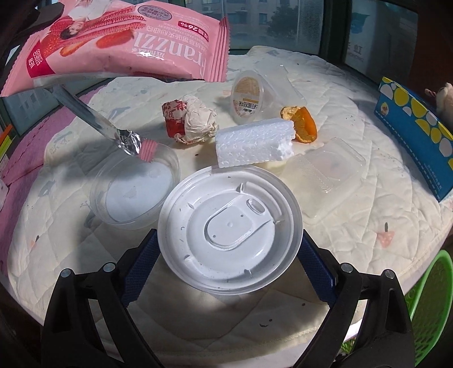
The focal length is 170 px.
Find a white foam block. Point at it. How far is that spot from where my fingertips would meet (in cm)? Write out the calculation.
Where the fingertips would meet: pixel (229, 230), depth ≈ 12.9 cm
White foam block: pixel (263, 141), depth ≈ 12.1 cm
Ahead = object depth - fingertip depth = 12.1 - 12.9 = -0.8 cm
Right of the fingertips ≈ 2.4 cm
Down from the fingertips ≈ -6.6 cm
Total distance = sqrt(ahead^2 + right^2 + down^2) = sqrt((-0.8)^2 + 2.4^2 + (-6.6)^2) = 7.1 cm
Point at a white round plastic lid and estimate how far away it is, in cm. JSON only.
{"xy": [230, 229], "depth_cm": 12.2}
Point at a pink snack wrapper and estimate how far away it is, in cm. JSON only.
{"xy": [156, 42], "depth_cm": 5.5}
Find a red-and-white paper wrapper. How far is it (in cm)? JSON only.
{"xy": [191, 123], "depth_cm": 14.7}
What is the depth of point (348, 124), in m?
0.20
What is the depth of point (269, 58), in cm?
44.5
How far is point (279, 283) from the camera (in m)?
0.10
